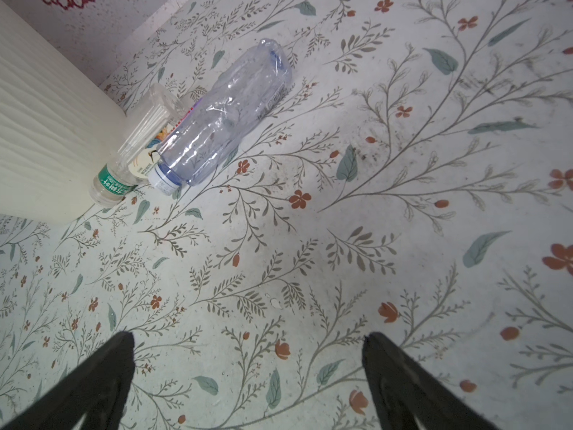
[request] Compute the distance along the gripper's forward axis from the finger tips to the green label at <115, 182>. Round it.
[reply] 22 cm
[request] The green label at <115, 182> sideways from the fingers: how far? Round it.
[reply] Left 17 cm
